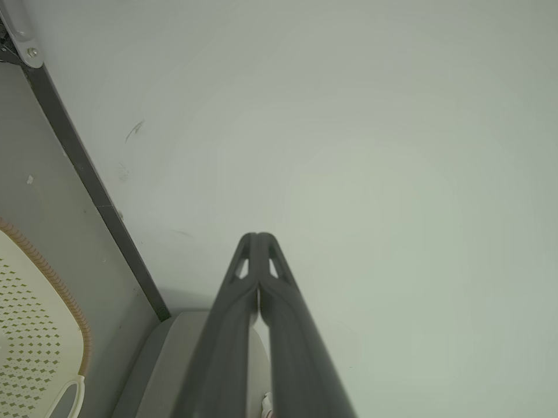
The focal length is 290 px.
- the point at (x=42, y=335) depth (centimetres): 41
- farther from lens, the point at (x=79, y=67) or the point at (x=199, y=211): point at (x=199, y=211)
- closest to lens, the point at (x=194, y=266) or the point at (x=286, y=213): point at (x=286, y=213)
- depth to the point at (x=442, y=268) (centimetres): 70
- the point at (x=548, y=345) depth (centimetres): 82
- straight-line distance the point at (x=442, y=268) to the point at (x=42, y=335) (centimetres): 80
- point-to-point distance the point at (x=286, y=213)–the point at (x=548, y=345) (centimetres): 86
